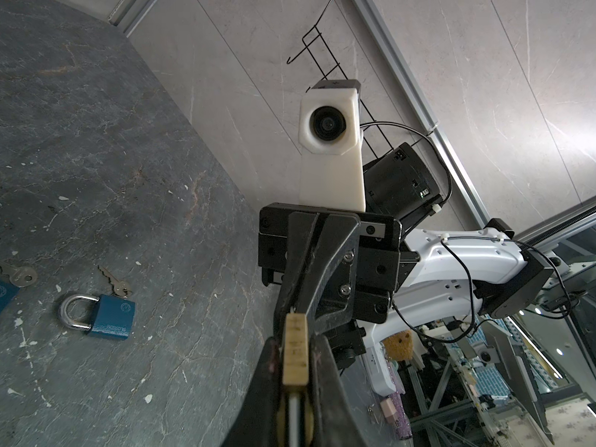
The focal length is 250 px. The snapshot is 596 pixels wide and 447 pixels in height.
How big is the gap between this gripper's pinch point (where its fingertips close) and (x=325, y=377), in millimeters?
29

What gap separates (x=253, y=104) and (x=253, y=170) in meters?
0.162

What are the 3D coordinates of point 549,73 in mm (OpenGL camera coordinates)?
(549, 306, -533)

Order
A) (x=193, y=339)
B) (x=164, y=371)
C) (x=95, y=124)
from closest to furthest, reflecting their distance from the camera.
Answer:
(x=164, y=371) < (x=193, y=339) < (x=95, y=124)

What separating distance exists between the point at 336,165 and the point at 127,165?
0.368 meters

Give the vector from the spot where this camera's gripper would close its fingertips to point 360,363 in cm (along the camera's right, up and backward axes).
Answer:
(18.0, -32.7, -64.3)

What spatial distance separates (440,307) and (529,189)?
1.521 feet

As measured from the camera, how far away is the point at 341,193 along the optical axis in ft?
0.577

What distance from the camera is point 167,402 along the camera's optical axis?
0.273 metres

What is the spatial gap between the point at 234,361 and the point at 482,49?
0.755 m

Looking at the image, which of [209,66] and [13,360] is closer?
[13,360]

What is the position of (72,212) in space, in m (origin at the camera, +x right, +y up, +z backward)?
(-0.258, 0.012, -0.284)

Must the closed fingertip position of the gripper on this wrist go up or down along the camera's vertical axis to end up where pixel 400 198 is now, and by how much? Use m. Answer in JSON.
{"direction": "up", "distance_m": 0.069}

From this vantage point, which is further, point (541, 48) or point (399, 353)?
point (399, 353)

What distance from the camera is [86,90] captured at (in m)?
0.387

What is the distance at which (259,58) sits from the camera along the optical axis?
602 millimetres

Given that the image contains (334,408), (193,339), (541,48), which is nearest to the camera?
(334,408)

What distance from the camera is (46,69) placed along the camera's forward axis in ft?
1.128

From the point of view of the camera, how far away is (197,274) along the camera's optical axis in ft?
1.302

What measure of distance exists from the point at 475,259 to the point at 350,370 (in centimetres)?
46.4

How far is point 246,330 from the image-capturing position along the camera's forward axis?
1.402 feet

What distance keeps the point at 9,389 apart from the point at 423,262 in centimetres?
39.3

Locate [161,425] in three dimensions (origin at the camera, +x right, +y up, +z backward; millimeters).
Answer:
(-137, -189, -260)

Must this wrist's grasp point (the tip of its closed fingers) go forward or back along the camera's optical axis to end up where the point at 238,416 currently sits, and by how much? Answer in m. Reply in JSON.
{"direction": "back", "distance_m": 0.038}

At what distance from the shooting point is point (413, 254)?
0.307m

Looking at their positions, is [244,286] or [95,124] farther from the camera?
[244,286]

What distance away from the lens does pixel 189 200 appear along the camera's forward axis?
47.1cm
